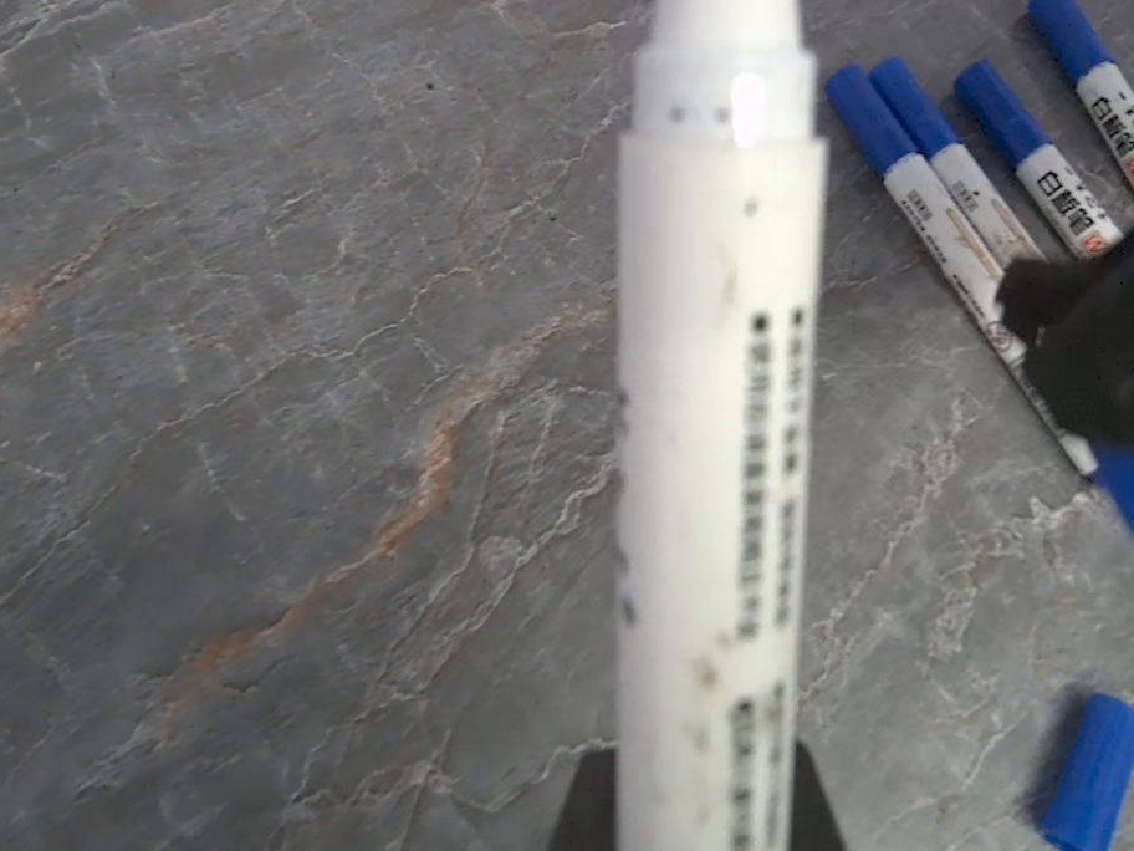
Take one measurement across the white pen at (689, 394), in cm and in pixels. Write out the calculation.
Physical size ≈ 1.2 cm
Edge pixels: (621, 393), (807, 397)
Apparent size = √((807 − 621)² + (397 − 393)²) = 186 px
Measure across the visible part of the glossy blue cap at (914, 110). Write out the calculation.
Physical size ≈ 3.3 cm
Edge pixels: (881, 62), (941, 149)
Apparent size = √((941 − 881)² + (149 − 62)²) = 106 px
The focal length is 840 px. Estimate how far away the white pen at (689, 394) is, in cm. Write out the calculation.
Distance = focal length × physical size ÷ apparent size = 840 × 1.2 ÷ 186 = 5.4 cm
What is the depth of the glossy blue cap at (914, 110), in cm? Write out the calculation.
Distance = focal length × physical size ÷ apparent size = 840 × 3.3 ÷ 106 = 26.2 cm
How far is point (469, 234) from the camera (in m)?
0.24
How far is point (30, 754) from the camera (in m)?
0.18
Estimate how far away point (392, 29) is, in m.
0.26
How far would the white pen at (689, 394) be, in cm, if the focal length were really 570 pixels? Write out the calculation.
Distance = focal length × physical size ÷ apparent size = 570 × 1.2 ÷ 186 = 3.7 cm
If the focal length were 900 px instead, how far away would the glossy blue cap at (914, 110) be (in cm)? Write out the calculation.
Distance = focal length × physical size ÷ apparent size = 900 × 3.3 ÷ 106 = 28.0 cm
